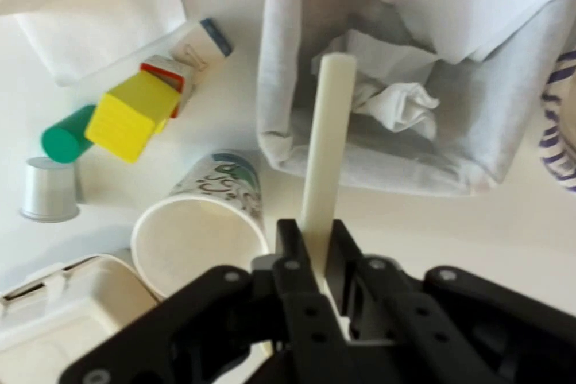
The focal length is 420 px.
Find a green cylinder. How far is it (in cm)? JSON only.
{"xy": [66, 144], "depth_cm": 30.8}
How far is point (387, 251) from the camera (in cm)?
38.3
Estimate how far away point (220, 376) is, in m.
0.114
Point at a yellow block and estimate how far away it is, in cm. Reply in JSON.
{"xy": [135, 108], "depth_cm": 22.3}
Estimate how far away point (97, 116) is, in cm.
22.6
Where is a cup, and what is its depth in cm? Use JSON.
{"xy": [48, 207], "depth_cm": 36.7}
